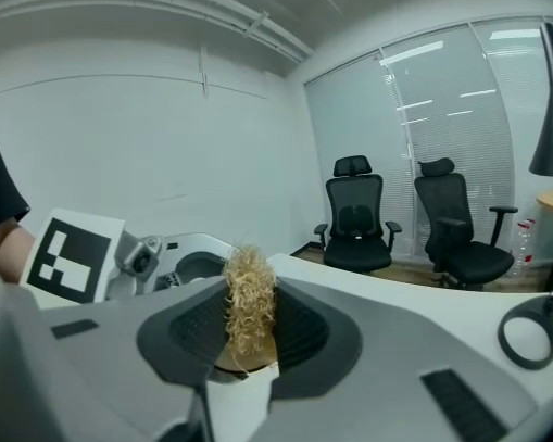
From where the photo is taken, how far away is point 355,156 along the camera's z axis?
4.586 feet

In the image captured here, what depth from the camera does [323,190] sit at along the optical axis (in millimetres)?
2144

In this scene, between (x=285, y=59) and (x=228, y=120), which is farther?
(x=285, y=59)

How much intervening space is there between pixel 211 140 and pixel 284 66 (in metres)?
1.833

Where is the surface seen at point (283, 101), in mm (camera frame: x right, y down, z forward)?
(127, -1623, 1903)

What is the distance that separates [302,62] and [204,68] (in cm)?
140.1

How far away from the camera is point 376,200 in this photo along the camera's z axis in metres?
1.357

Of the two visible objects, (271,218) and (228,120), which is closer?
(228,120)

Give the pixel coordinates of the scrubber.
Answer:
(250,307)

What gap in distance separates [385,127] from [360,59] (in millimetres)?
877

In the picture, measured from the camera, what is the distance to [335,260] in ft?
4.005

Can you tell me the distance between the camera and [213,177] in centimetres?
136.8

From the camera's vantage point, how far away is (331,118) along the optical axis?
1.772 metres

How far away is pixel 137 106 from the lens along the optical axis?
33.32 inches

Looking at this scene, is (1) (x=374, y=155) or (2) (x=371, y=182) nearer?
(2) (x=371, y=182)

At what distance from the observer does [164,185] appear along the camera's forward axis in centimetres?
109.4

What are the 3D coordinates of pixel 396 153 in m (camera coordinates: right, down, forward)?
(1.267, -0.657, 1.453)

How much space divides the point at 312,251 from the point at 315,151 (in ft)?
4.474
